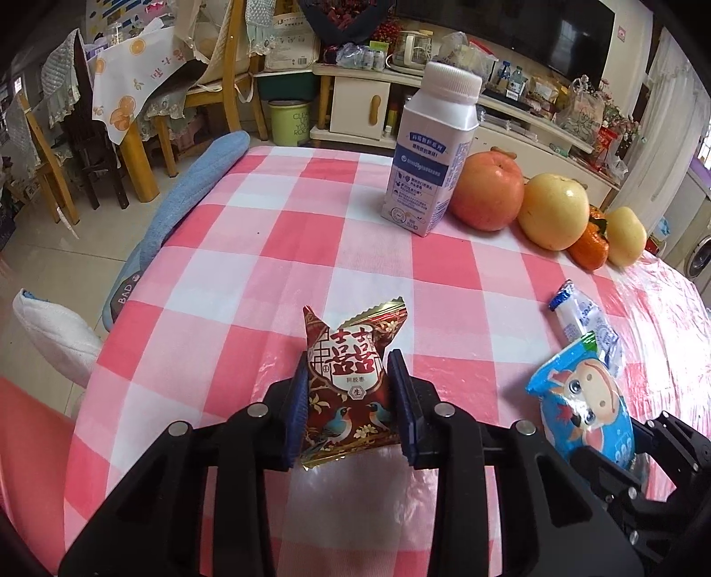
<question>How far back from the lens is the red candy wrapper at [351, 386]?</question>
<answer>9.8 cm</answer>
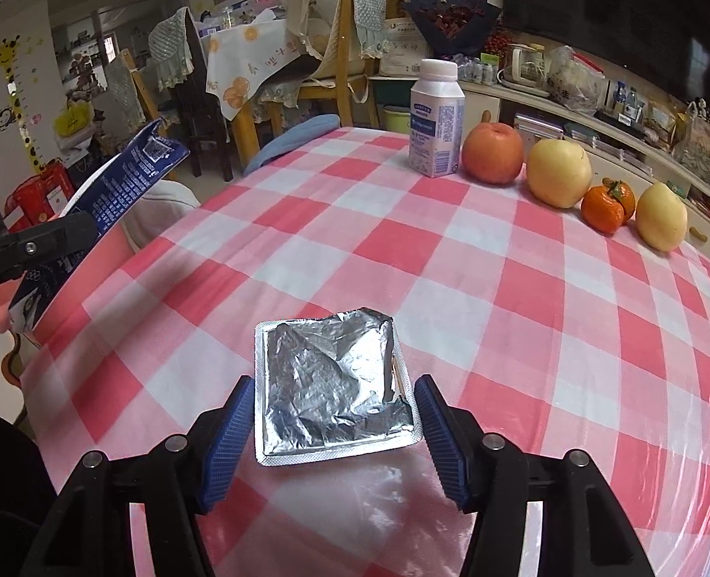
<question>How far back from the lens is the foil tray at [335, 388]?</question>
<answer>11.1 cm</answer>
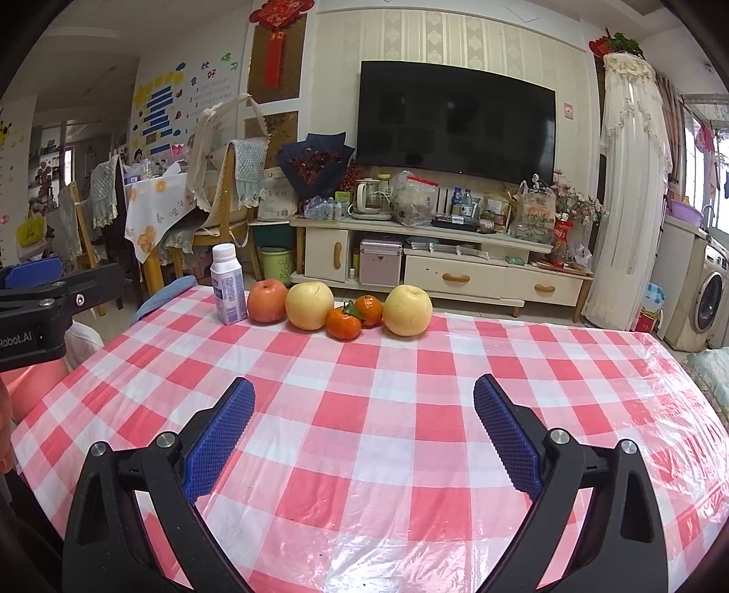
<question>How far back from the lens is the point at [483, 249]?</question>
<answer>140.5 cm</answer>
